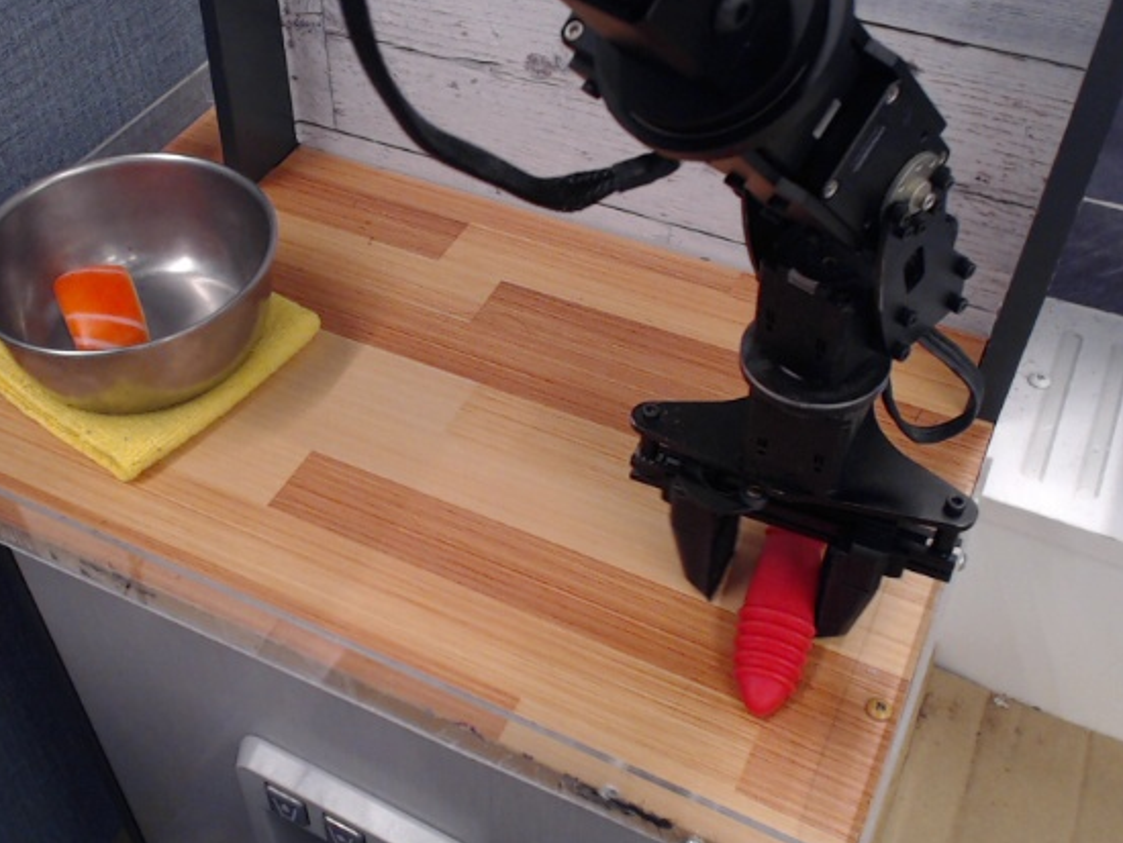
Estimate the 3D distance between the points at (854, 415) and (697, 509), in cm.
6.5
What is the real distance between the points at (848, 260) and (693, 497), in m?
0.100
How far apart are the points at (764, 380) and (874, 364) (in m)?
0.030
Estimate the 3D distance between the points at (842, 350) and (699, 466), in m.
0.083
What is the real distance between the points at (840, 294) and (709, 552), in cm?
11.9
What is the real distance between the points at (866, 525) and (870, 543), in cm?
0.6
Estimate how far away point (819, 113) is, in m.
0.247
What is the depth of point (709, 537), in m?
0.391
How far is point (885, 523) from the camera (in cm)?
36.5
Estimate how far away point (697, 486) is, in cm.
38.5
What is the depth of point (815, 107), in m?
0.219
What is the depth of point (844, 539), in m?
0.371
